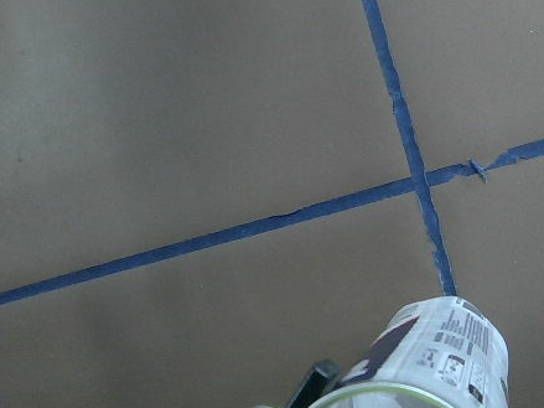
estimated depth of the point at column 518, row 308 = 13.9 in
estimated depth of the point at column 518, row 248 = 13.9 in
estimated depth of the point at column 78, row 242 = 19.2 in
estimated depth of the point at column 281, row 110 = 16.6 in
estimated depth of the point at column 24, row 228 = 20.0 in
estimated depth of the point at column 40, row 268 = 19.7 in
